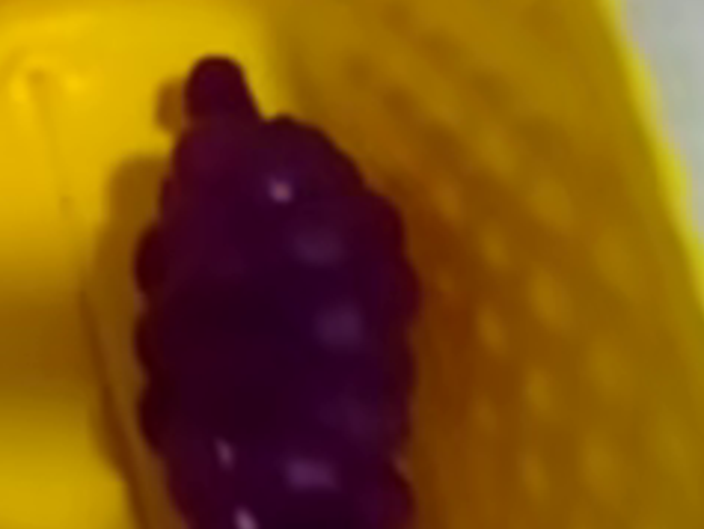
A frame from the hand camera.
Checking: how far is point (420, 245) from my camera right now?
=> Approximately 0.243 m
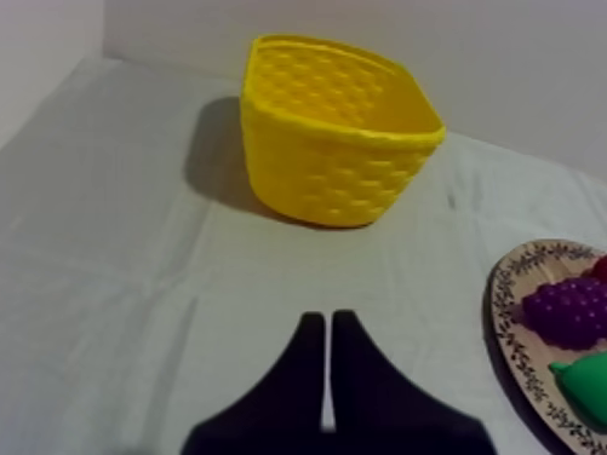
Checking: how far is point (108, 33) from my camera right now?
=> Approximately 0.636 m
